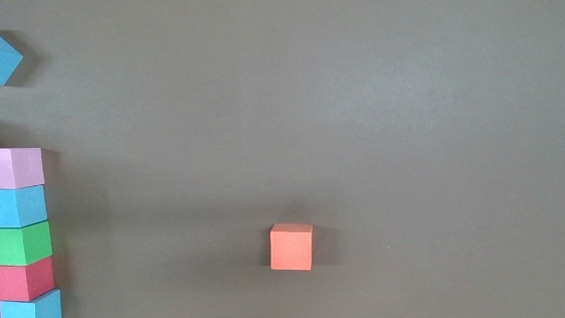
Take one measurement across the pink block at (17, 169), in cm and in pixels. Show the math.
Actual size ≈ 6.0 cm
Endpoints: (17, 148), (17, 187)
Apparent size = 187 − 148 = 39 px
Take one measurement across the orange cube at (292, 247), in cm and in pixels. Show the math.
Actual size ≈ 6.1 cm
Endpoints: (270, 247), (311, 247)
Apparent size = 311 − 270 = 41 px
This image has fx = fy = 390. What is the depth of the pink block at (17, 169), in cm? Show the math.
Depth = focal length × actual size / apparent size = 390 × 6.0 / 39 = 60.0 cm
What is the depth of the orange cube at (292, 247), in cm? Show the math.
Depth = focal length × actual size / apparent size = 390 × 6.1 / 41 = 58.0 cm
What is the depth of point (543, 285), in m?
0.651
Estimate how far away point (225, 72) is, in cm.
60.4
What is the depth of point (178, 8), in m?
0.589
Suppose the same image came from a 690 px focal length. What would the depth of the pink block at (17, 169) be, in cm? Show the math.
Depth = focal length × actual size / apparent size = 690 × 6.0 / 39 = 106.2 cm
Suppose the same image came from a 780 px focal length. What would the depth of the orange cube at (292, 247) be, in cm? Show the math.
Depth = focal length × actual size / apparent size = 780 × 6.1 / 41 = 116.0 cm
